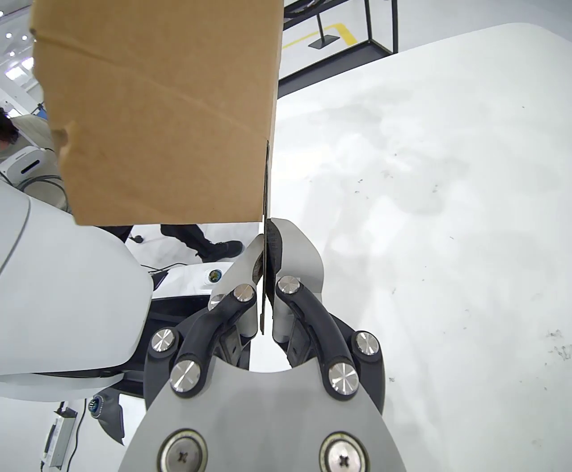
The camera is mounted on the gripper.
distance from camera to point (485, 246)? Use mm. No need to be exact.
201 millimeters.
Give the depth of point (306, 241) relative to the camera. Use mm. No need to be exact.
106 millimeters.
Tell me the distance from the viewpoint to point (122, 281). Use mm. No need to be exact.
302 millimeters.
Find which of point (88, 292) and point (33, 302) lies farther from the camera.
Point (88, 292).
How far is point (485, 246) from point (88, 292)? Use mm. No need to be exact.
446 millimeters.
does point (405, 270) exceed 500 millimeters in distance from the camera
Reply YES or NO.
NO.
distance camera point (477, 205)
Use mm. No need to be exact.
223 millimeters.
